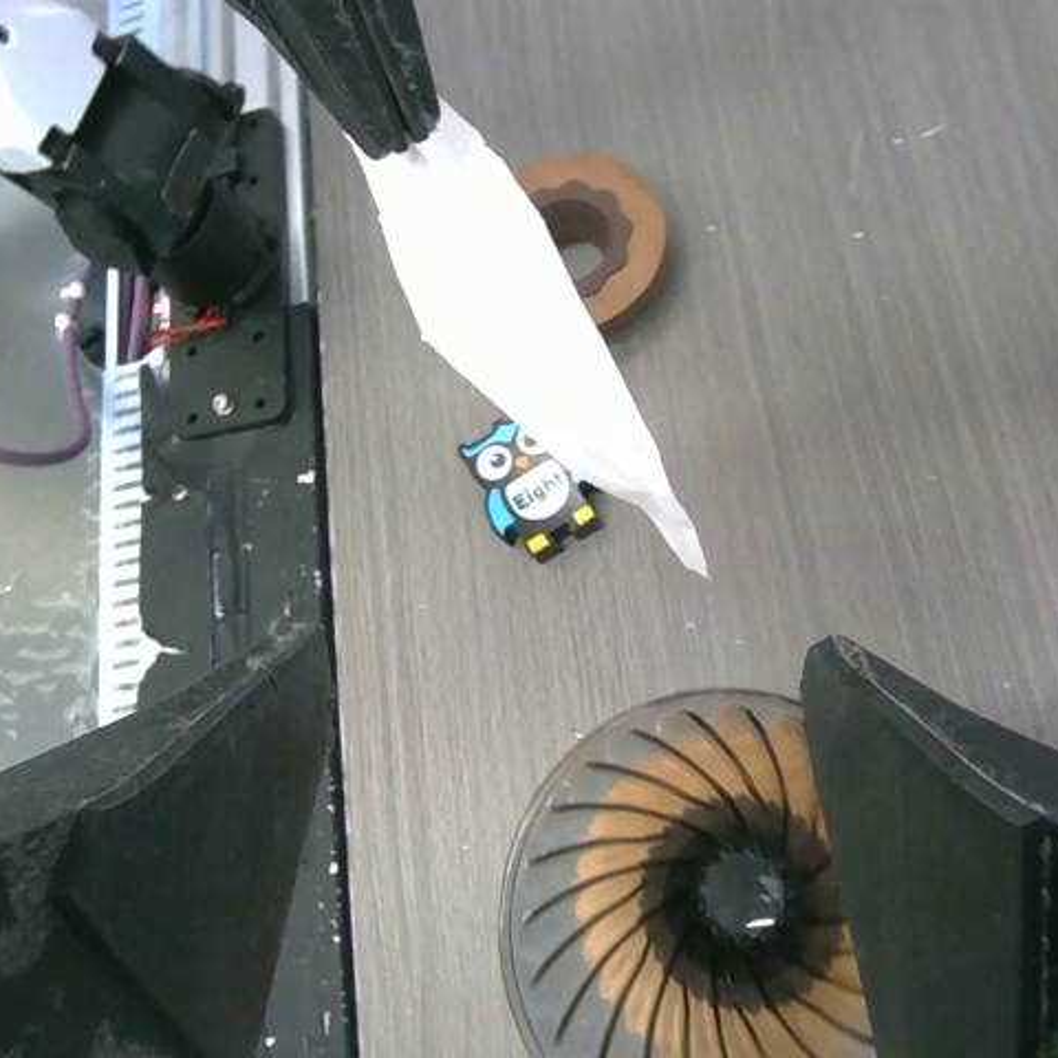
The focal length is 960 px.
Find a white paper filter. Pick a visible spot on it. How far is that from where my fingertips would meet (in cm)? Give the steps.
Where the fingertips would meet: at (564, 656), depth ~ 14.9 cm
White paper filter: at (488, 285), depth ~ 18.2 cm
Ahead = object depth - fingertip depth = 18.2 - 14.9 = 3.3 cm
Right of the fingertips ~ -1.5 cm
Down from the fingertips ~ -6.7 cm
Straight-line distance = sqrt(ahead**2 + right**2 + down**2) = sqrt(3.3**2 + (-1.5)**2 + (-6.7)**2) = 7.6 cm
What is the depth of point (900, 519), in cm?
43.0
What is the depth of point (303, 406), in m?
0.509
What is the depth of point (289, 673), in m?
0.130
